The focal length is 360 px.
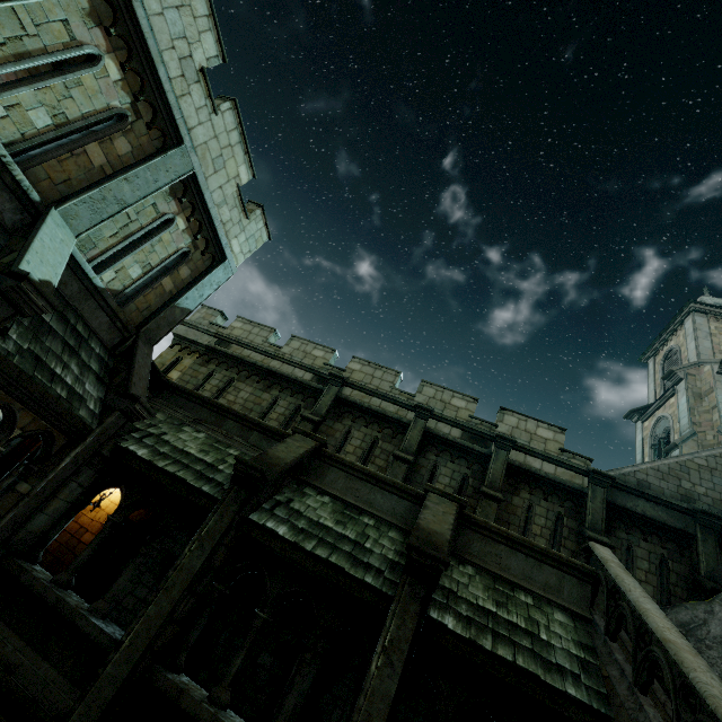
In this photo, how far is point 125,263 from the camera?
845 cm

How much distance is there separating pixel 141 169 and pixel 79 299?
3114 millimetres

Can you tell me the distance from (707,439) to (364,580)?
19.3 m

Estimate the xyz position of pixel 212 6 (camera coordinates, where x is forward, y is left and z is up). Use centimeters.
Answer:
(813, 334, 799)

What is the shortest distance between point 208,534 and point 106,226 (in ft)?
22.2

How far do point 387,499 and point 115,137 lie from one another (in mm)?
9633

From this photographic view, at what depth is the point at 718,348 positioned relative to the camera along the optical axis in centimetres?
2052

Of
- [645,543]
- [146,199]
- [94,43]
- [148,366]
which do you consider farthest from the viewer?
[645,543]

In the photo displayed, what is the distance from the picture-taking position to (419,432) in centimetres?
1251

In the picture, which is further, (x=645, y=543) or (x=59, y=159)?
(x=645, y=543)

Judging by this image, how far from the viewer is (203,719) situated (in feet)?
16.6

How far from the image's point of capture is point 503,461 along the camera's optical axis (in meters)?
11.7

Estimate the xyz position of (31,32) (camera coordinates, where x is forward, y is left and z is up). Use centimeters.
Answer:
(584, 534, 532)

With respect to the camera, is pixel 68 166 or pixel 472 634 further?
pixel 68 166

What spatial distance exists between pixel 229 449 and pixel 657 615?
8.26 metres

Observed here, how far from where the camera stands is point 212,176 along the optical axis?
9625 millimetres

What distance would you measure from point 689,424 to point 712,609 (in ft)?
39.7

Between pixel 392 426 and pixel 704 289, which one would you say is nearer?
pixel 392 426

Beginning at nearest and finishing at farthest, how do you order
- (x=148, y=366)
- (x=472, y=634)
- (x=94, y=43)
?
(x=472, y=634), (x=94, y=43), (x=148, y=366)

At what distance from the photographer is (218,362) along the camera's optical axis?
15.2 meters

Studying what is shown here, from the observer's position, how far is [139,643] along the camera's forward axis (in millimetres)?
5383

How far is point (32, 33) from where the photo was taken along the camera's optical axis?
5.86 metres

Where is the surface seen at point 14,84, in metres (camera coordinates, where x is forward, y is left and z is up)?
(5.85, 5.62, 4.49)
